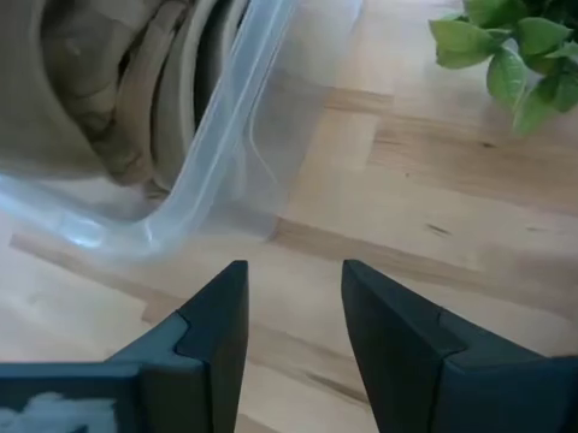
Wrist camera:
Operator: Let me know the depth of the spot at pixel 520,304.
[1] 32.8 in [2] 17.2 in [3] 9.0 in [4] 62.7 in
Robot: 3
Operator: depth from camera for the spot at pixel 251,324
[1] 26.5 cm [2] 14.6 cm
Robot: 1
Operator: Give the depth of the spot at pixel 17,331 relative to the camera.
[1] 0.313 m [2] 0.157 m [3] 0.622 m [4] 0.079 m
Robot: 1
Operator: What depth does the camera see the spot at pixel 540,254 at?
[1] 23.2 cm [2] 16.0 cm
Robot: 1
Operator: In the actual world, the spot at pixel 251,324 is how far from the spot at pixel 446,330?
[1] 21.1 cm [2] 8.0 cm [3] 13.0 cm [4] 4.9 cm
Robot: 1
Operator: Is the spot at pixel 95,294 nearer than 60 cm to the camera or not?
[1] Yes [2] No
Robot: 1
